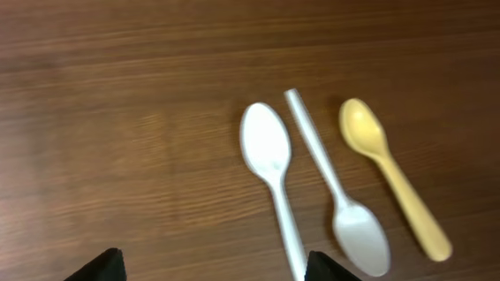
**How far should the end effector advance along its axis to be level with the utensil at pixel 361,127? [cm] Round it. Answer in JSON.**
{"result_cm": 16}

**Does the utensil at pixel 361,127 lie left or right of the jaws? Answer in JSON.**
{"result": "right"}

